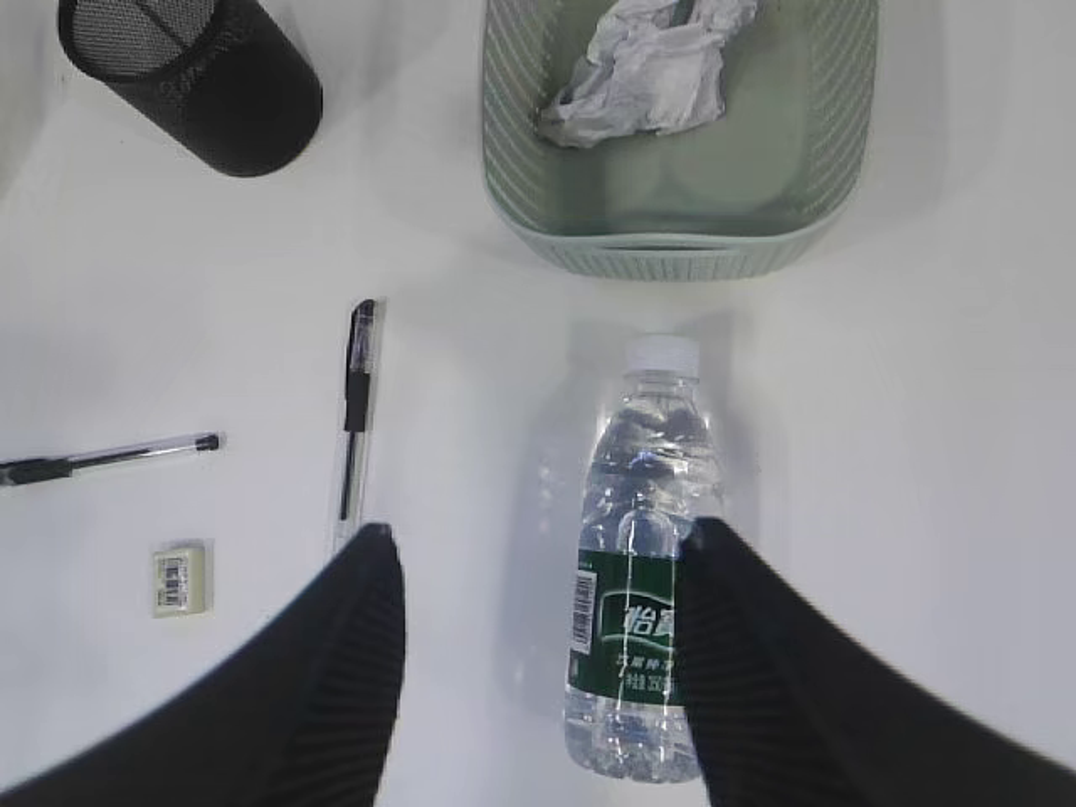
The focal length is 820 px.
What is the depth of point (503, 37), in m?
0.367
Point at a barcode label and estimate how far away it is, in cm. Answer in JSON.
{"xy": [584, 579], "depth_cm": 33.5}
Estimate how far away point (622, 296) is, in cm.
40.4
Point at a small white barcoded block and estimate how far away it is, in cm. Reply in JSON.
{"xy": [177, 567], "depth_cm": 40.6}
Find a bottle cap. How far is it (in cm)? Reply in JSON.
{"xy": [651, 353], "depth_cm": 35.3}
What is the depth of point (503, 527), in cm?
39.2
